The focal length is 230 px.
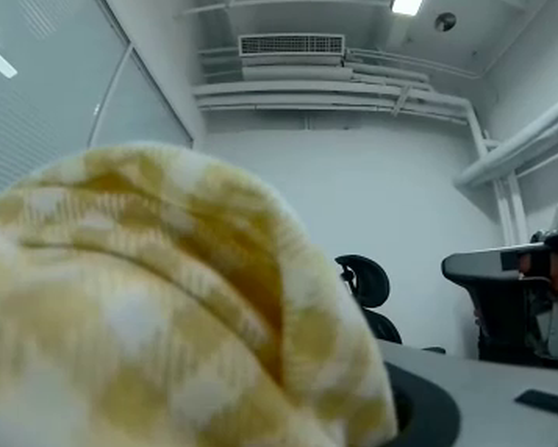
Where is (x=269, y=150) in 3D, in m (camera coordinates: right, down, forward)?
(-0.099, -0.748, 2.363)

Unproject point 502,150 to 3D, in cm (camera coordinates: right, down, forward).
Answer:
(192.4, -62.2, 151.8)

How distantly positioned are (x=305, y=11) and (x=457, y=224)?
8.640ft

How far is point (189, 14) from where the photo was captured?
5.519 feet

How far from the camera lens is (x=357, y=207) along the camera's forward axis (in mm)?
2193

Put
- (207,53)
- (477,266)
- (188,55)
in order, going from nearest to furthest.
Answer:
(477,266)
(188,55)
(207,53)

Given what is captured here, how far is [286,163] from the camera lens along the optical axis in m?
2.322

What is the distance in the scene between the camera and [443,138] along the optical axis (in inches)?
93.74

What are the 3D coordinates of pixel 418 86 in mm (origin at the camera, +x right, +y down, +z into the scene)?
(1370, -1355, 1927)

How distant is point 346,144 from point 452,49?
1681 mm

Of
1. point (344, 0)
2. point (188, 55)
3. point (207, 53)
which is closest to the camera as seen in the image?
point (344, 0)

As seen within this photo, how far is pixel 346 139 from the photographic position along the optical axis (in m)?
2.383

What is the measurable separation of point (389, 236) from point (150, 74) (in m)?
2.353

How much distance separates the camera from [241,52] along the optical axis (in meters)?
1.713

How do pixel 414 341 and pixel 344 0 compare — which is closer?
pixel 344 0

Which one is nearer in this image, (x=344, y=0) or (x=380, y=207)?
(x=344, y=0)

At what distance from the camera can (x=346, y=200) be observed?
87.00 inches

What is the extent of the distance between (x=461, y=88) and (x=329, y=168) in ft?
6.649

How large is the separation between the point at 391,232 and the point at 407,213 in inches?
10.65

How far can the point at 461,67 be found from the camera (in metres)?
2.048

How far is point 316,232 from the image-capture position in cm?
213.8

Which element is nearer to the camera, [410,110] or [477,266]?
[477,266]

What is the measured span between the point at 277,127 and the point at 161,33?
1425mm
